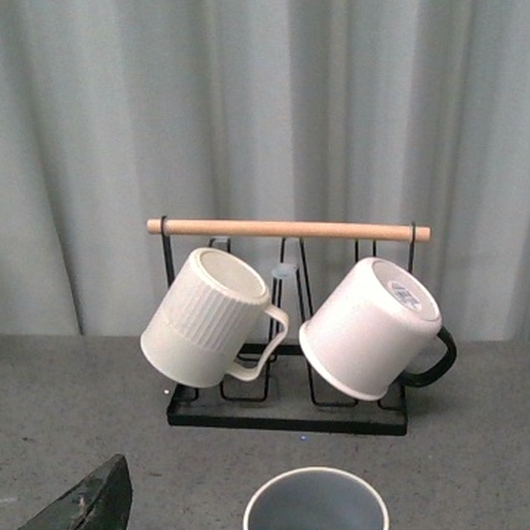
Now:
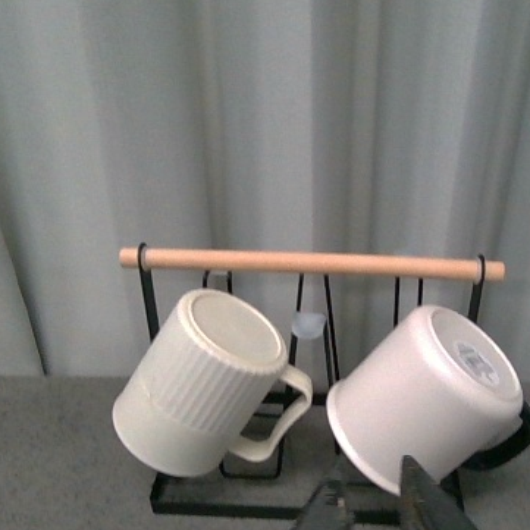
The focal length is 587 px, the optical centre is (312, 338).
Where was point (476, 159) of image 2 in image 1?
[421, 157]
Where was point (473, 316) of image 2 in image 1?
[409, 269]
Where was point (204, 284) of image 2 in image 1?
[210, 246]
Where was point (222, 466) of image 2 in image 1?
[222, 387]
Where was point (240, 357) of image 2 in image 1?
[234, 291]
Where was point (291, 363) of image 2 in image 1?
[274, 304]
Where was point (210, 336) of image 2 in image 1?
[213, 276]
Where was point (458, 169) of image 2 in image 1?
[407, 164]
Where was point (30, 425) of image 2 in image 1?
[71, 368]
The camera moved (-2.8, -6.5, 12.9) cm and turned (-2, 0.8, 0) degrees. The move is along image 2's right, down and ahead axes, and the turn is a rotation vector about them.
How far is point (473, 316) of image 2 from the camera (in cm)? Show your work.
Match in image 1: (409, 269)
Lens distortion: small
Corrected for the turn = (409, 269) rotated by (2, -0.8, 0) degrees = (401, 248)
Parallax in x = 401 - 473 = -72 px
Pixels from centre = 401 - 312 = 89 px
Depth = (focal length * move right - pixels from centre * move ahead) / parallax = (587 * (-2.8) - 89 * 12.9) / (-72) = (-1643.6 - 1148.1) / (-72) = -2791.7 / (-72) = 38.8 cm
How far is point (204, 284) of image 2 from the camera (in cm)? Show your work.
Match in image 1: (210, 246)
Lens distortion: small
Corrected for the turn = (210, 246) rotated by (2, -0.8, 0) degrees = (201, 225)
Parallax in y = 225 - 284 = -59 px
Pixels from centre = 225 - 338 = -113 px
Depth = (focal length * move down - pixels from centre * move ahead) / parallax = (587 * (-6.5) - (-113) * 12.9) / (-59) = (-3815.5 - (-1457.7)) / (-59) = -2357.8 / (-59) = 40.0 cm
